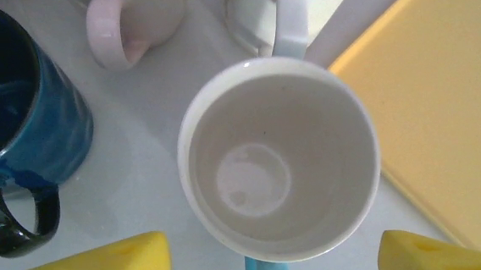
> What's the lateral misalignment of the dark mug seen at (40, 125) relative to the jaws?
Options: left: 102 mm | right: 102 mm
left: 102 mm
> In the gripper's own frame, where vertically is the dark mug seen at (40, 125) compared with the gripper's line of pointing (mm)?
up: 9 mm
